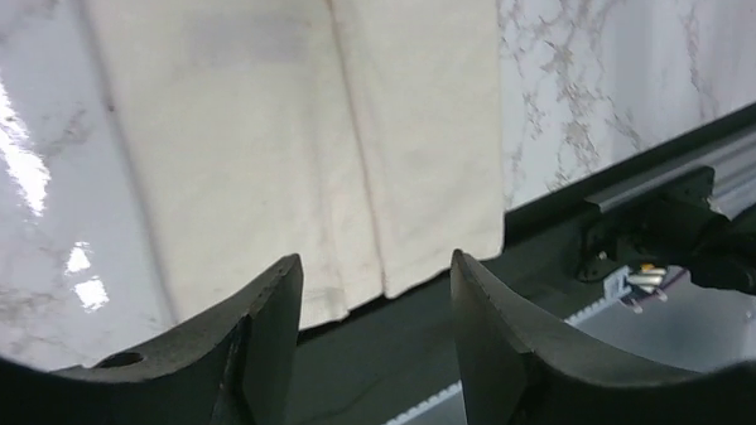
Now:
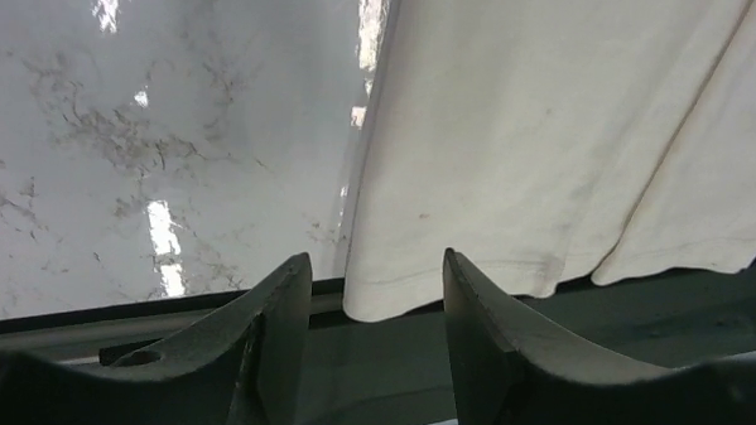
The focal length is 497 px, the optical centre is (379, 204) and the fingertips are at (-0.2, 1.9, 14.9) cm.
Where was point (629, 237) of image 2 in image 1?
[385, 258]
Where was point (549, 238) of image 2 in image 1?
[322, 277]
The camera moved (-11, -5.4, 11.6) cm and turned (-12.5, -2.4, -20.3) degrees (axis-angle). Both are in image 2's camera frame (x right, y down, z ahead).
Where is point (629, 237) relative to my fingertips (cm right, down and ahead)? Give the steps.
In image 1: (385, 258)
Lens distortion: small
With the camera's turn undone = (385, 258) rotated by (12.5, 2.4, 20.3) degrees = (405, 154)
Parallax in x = 405 - 629 = -224 px
Pixels from centre = 405 - 379 = 26 px
Depth = (focal length * move right - pixels from centre * move ahead) / parallax = (497 * (-11) - 26 * 11.6) / (-224) = (-5467 - 301.6) / (-224) = -5768.6 / (-224) = 25.8 cm
Right of the camera = (x - centre x) * depth / focal length = (629 - 379) * 25.8 / 497 = 13.0 cm
Down from the camera = (y - centre y) * depth / focal length = (237 - 204) * 25.8 / 497 = 1.7 cm
Offset = (right, down, depth) - fingertips = (13.0, 1.7, 25.8) - (-0.2, 1.9, 14.9) = (13.2, -0.2, 10.9) cm
Is that point where the fingertips would close? no
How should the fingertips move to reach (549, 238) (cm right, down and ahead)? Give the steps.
In image 1: (322, 277)
Lens distortion: small
With the camera's turn undone = (322, 277) rotated by (12.5, 2.4, 20.3) degrees = (340, 150)
Parallax in x = 340 - 549 = -209 px
Pixels from centre = 340 - 379 = -39 px
Depth = (focal length * move right - pixels from centre * move ahead) / parallax = (497 * (-11) - (-39) * 11.6) / (-209) = (-5467 - (-452.4)) / (-209) = -5014.6 / (-209) = 24.0 cm
Right of the camera = (x - centre x) * depth / focal length = (549 - 379) * 24.0 / 497 = 8.2 cm
Down from the camera = (y - centre y) * depth / focal length = (238 - 204) * 24.0 / 497 = 1.6 cm
Offset = (right, down, depth) - fingertips = (8.2, 1.6, 24.0) - (-0.2, 1.9, 14.9) = (8.4, -0.3, 9.1) cm
Is that point where the fingertips would close? no
